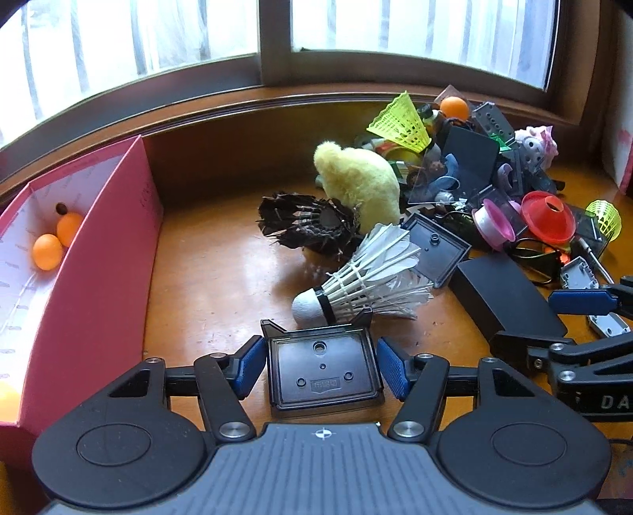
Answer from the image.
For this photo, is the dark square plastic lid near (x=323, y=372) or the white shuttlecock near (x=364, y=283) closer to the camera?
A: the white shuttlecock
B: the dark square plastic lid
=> B
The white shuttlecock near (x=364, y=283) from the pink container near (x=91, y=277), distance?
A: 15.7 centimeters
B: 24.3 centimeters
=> A
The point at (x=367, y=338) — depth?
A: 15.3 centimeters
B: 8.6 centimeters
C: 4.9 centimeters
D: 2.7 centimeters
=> A
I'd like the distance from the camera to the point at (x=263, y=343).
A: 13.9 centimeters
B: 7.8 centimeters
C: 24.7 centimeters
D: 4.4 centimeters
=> A
